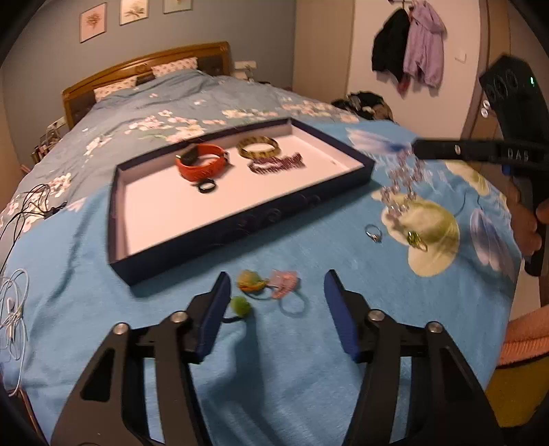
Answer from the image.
Input: How much extra depth does the tray @ column 240, row 219 have over the spot at pixel column 362, row 336? Answer in a sentence.
Output: In this image, the tray @ column 240, row 219 is behind the spot at pixel column 362, row 336 by roughly 4.1 inches.
Input: Which object lies further away from the lens, the spot at pixel column 310, row 297 or the spot at pixel column 405, row 234? Answer in a sentence.
Output: As for the spot at pixel column 310, row 297 and the spot at pixel column 405, row 234, the farther away is the spot at pixel column 405, row 234.
Input: Between the spot at pixel column 245, row 271 and the spot at pixel column 137, row 101, which is at greater depth? Answer in a sentence.
Output: For the spot at pixel column 245, row 271 versus the spot at pixel column 137, row 101, the deeper object is the spot at pixel column 137, row 101.
Input: i need the depth for the spot at pixel column 451, row 156
Answer in a sentence.
Output: The distance from the camera to the spot at pixel column 451, row 156 comes out to 4.8 inches.
